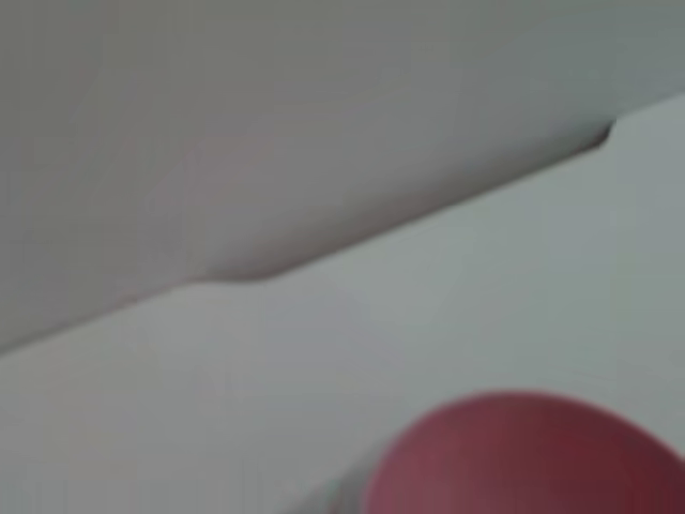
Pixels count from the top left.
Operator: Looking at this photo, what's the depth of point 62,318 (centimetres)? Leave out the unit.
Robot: 40
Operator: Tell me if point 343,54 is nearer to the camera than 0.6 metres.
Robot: Yep.
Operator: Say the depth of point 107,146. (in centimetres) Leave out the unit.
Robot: 34
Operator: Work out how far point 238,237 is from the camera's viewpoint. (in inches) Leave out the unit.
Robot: 17
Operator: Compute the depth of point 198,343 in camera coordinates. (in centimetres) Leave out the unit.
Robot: 40
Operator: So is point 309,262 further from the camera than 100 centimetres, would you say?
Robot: Nope.
